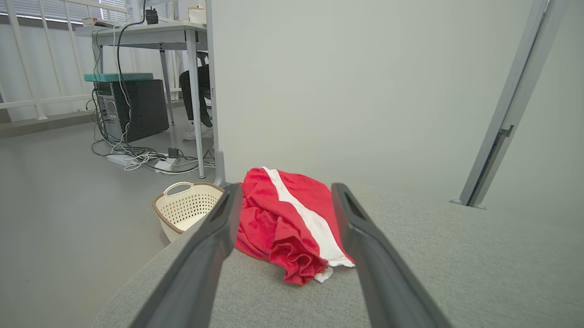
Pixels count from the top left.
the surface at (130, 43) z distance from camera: 1.283 metres
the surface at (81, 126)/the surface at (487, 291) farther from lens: the surface at (81, 126)
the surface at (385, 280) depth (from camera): 0.062 metres
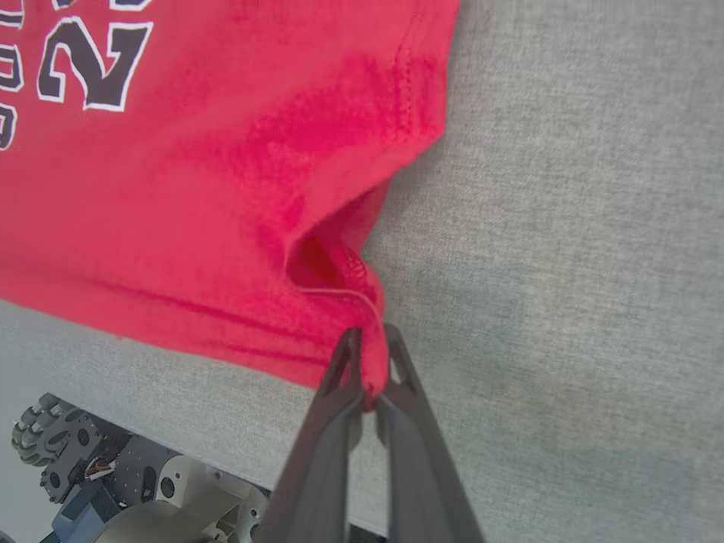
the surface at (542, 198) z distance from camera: 0.121 metres
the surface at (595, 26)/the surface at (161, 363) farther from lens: the surface at (161, 363)
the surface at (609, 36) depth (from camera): 0.116 metres
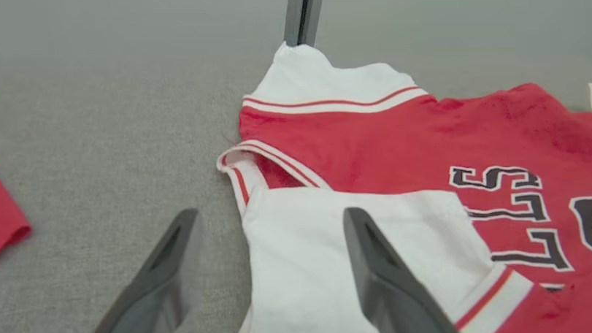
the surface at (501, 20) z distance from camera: 0.817 metres
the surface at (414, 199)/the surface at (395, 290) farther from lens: the surface at (414, 199)
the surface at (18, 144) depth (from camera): 0.228 metres
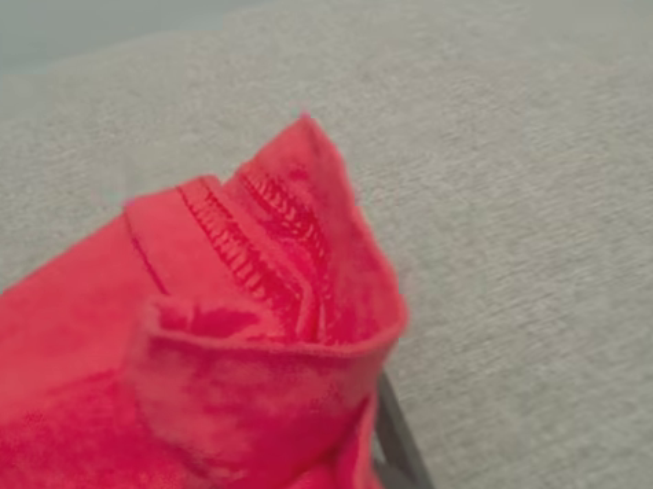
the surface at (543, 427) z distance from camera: 0.130 metres
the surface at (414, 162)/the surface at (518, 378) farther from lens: the surface at (414, 162)
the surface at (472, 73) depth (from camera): 0.243 metres
